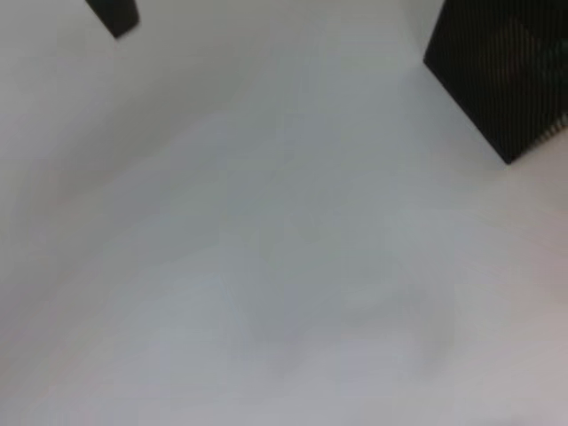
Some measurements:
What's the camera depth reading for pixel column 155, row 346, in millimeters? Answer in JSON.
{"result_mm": 258}
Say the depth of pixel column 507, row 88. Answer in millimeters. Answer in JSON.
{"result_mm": 225}
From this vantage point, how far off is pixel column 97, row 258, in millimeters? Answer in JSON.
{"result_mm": 270}
